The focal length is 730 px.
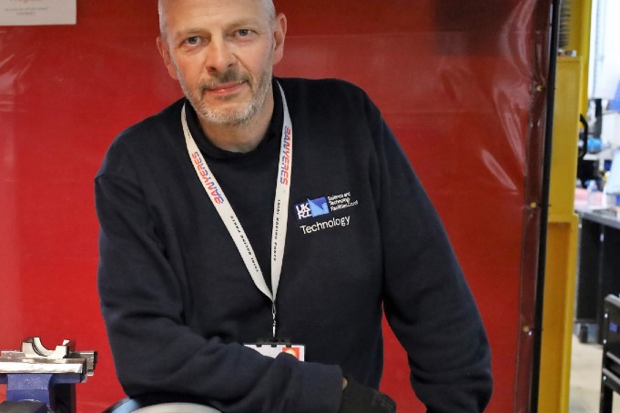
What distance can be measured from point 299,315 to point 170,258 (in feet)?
0.91

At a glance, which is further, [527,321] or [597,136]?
[597,136]

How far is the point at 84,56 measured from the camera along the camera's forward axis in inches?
104

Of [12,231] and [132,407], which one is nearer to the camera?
[132,407]

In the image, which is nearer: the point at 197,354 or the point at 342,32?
the point at 197,354

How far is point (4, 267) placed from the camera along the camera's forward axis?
107 inches

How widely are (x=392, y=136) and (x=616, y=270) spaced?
4.69m

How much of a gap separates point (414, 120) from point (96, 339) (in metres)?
1.44

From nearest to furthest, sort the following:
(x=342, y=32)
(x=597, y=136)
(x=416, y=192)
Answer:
(x=416, y=192) → (x=342, y=32) → (x=597, y=136)

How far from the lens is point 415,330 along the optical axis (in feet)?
4.76

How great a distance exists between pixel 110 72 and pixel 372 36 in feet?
3.16

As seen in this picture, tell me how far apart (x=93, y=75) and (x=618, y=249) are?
4392mm

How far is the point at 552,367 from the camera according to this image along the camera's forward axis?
2826mm

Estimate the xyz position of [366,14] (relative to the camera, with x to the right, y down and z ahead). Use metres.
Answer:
(0.20, -0.69, 2.62)

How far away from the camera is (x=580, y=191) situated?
749 centimetres

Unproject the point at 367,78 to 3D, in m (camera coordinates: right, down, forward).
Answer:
(0.21, -0.46, 2.65)

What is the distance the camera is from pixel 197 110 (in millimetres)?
1460

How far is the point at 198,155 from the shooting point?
1.47m

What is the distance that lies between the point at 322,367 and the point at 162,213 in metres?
0.43

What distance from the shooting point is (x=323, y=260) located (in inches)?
56.9

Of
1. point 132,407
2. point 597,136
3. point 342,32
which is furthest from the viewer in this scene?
point 597,136

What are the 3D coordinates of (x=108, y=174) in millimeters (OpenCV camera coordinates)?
(-398, -64, 1430)

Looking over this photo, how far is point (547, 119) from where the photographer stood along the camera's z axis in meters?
2.63
